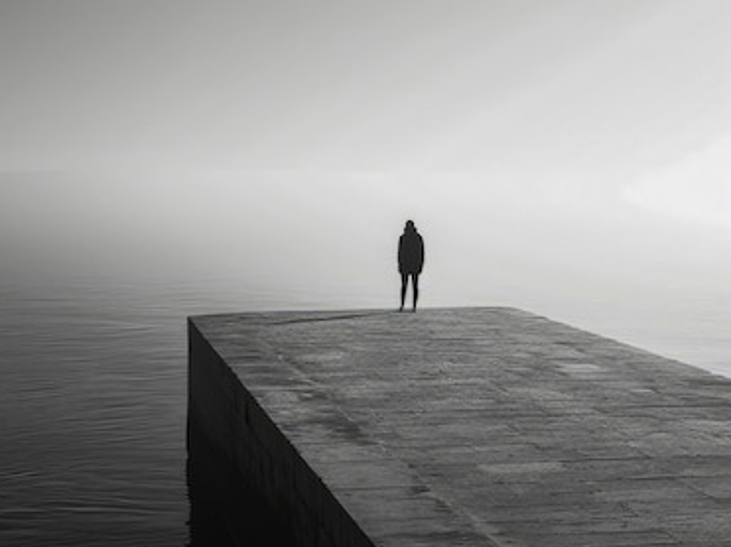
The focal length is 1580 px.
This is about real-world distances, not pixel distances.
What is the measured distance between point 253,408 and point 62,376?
16610 mm

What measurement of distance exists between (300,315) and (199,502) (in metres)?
5.48

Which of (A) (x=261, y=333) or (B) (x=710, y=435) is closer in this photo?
(B) (x=710, y=435)

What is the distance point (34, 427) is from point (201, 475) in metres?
5.49

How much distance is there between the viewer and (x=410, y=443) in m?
14.1

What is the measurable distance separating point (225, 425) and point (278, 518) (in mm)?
4806

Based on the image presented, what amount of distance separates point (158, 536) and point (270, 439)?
13.1ft

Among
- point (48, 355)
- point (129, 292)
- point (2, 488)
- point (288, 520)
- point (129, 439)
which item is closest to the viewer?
point (288, 520)

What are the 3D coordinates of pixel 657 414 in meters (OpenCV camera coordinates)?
(2.89, 1.39, 15.57)

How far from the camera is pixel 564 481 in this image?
489 inches

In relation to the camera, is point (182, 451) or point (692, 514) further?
point (182, 451)

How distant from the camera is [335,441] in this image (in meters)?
14.1

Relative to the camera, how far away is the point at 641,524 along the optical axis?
35.9ft

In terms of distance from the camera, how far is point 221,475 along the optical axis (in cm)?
2012

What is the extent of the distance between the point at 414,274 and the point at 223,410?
7379 millimetres

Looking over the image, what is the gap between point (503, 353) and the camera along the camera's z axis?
2050cm

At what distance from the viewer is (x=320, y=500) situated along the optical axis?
12.6 metres

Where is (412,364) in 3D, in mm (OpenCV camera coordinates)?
(581, 1124, 19383)

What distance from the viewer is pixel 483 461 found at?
43.5 ft

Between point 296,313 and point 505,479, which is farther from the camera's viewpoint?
point 296,313

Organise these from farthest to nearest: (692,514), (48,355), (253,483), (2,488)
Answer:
(48,355)
(2,488)
(253,483)
(692,514)

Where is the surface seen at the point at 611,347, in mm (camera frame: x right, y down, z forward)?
(3295, 990, 21058)

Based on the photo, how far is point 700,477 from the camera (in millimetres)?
12542
